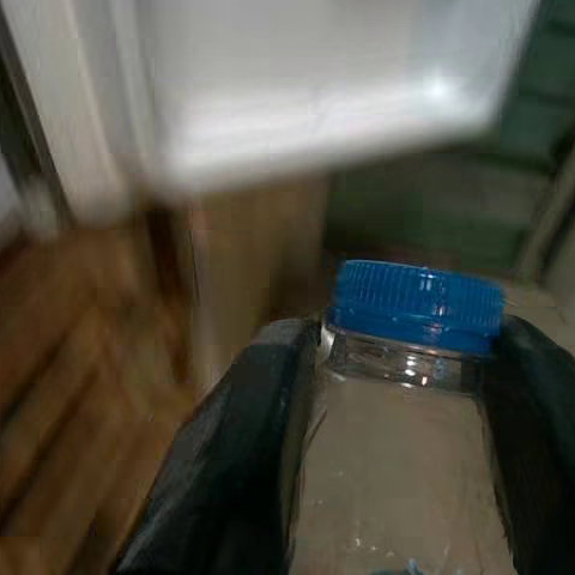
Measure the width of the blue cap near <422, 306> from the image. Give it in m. 0.013 m.
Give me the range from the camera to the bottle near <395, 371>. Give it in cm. 8.9 cm.
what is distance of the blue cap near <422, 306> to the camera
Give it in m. 0.087 m.
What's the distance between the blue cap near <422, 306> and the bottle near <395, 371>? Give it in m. 0.013 m.
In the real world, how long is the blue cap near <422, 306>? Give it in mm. 31 mm.
